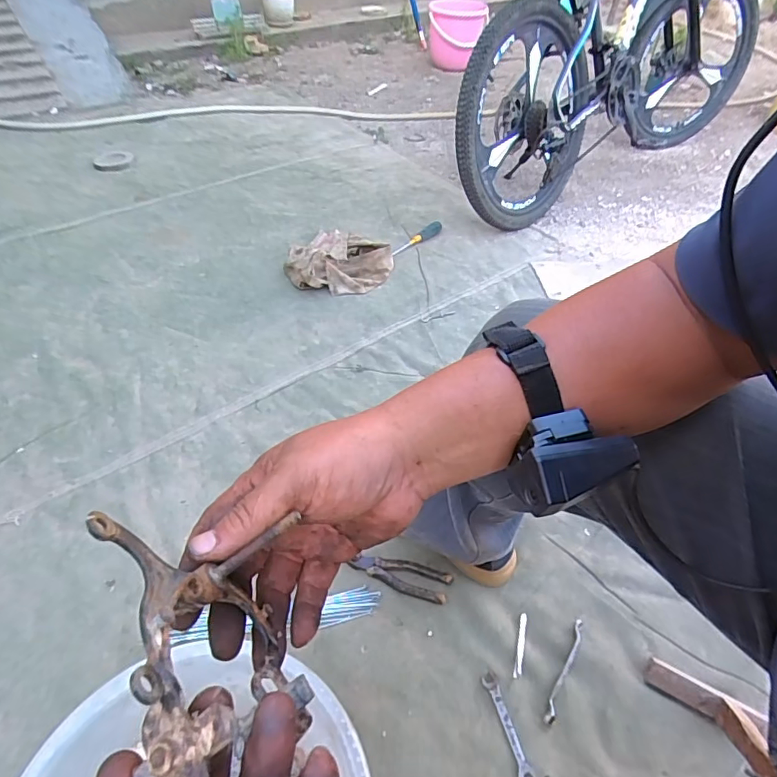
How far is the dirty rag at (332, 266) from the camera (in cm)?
126.6
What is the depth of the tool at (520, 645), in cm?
68.2
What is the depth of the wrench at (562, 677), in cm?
66.0
